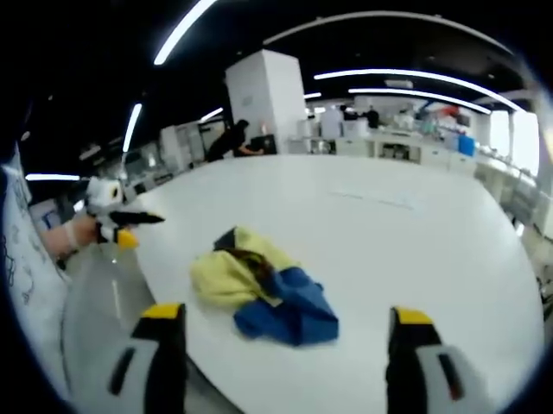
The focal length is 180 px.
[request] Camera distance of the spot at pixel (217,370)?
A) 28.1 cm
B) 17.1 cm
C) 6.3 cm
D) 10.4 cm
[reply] B) 17.1 cm
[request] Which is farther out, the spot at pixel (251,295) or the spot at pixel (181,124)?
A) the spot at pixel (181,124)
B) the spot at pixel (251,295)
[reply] A) the spot at pixel (181,124)
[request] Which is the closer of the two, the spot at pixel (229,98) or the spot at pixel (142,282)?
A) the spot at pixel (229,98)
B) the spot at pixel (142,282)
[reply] B) the spot at pixel (142,282)
